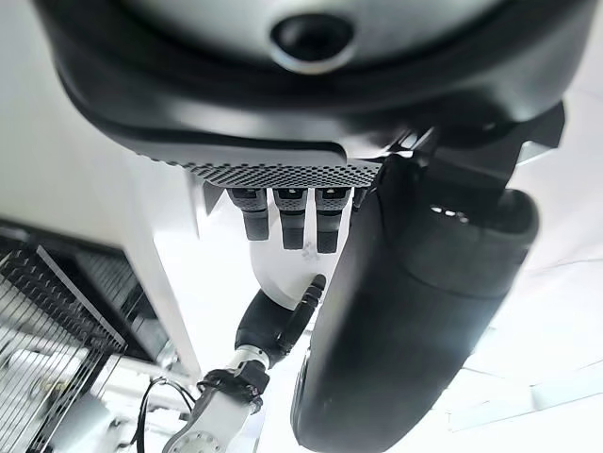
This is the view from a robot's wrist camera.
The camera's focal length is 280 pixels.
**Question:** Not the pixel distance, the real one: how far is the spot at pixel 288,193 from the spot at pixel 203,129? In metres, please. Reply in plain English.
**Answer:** Straight-line distance, the spot at pixel 288,193 to the spot at pixel 203,129: 0.083 m.

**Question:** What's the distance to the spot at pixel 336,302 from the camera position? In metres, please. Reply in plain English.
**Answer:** The spot at pixel 336,302 has a depth from the camera of 0.076 m.

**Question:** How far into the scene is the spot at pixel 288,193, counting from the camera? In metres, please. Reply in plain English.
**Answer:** In this image, the depth of the spot at pixel 288,193 is roughly 0.145 m.

